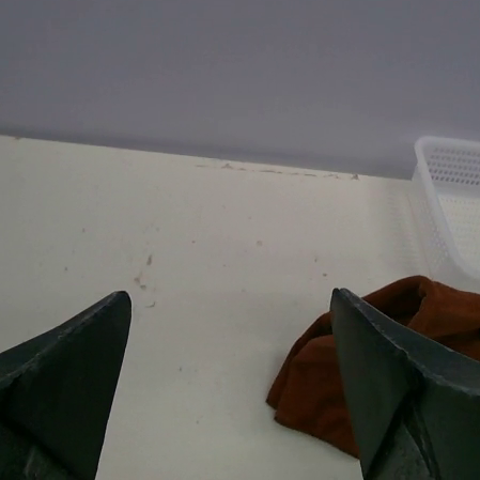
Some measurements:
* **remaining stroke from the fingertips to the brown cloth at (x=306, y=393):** 9.3 cm
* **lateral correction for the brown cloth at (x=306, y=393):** Right
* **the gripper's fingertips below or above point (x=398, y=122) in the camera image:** Below
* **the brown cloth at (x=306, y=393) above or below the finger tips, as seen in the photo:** Below
